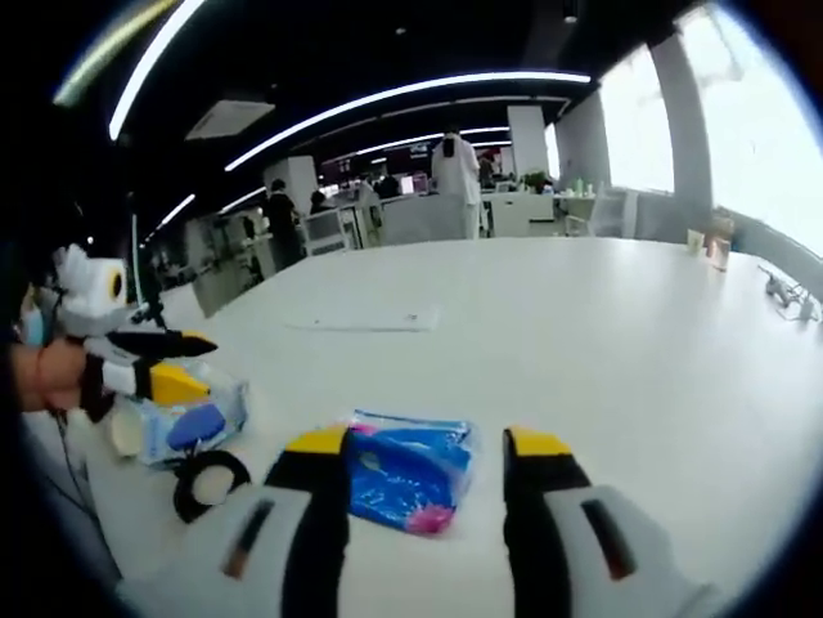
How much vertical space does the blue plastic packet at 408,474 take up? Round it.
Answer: I'd say 0.04 meters.
